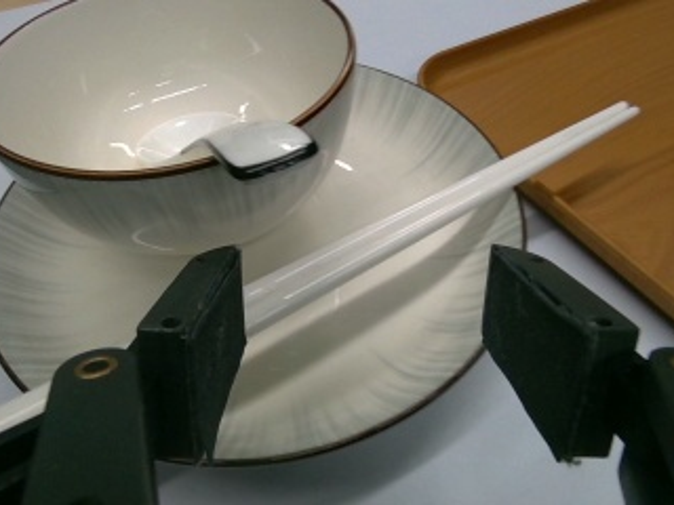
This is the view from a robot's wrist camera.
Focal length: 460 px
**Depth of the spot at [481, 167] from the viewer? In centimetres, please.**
approx. 17.4 centimetres

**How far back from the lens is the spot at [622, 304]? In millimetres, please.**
approx. 166 millimetres

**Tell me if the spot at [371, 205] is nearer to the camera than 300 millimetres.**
yes

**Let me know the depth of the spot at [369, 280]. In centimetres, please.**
approx. 16.4 centimetres

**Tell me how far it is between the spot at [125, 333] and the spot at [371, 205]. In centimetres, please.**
approx. 10.3 centimetres

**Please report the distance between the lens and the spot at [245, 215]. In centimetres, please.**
approx. 12.4 centimetres

